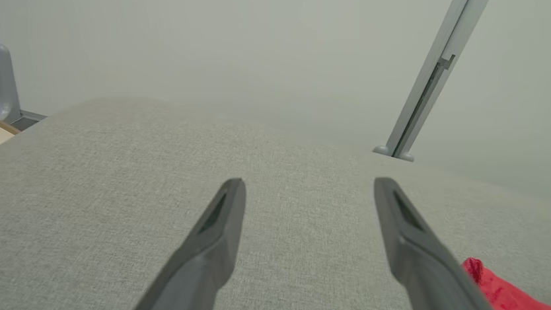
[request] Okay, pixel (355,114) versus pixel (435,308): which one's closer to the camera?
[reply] pixel (435,308)
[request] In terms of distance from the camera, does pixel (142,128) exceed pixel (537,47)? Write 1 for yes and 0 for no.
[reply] 0
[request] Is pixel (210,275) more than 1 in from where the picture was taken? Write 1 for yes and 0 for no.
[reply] 1
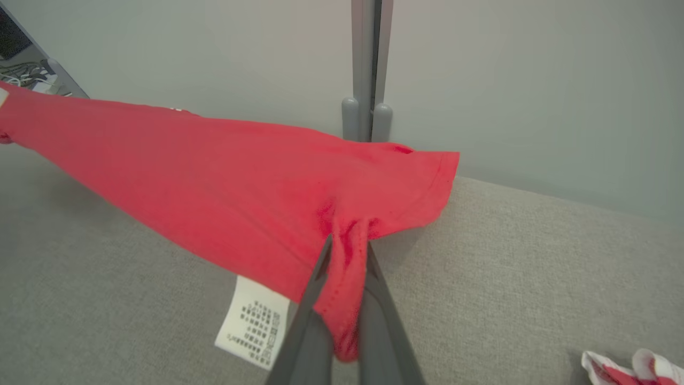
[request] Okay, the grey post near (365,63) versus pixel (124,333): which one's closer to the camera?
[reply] pixel (124,333)
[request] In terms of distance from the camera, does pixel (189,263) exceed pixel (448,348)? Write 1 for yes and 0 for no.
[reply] 1
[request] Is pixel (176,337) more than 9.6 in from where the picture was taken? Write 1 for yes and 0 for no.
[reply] 0
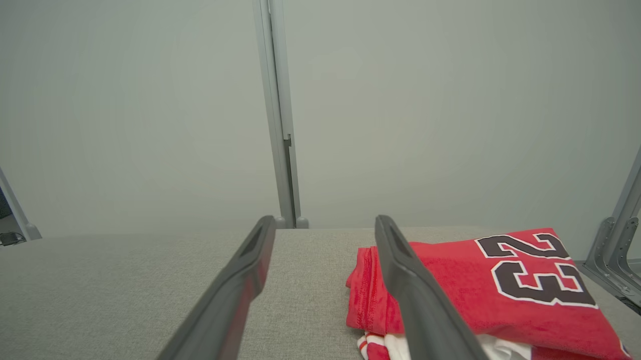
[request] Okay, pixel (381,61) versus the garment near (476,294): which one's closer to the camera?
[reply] garment near (476,294)
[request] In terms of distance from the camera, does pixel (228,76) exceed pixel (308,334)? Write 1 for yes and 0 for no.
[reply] 1
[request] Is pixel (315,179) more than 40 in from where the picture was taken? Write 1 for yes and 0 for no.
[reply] 0
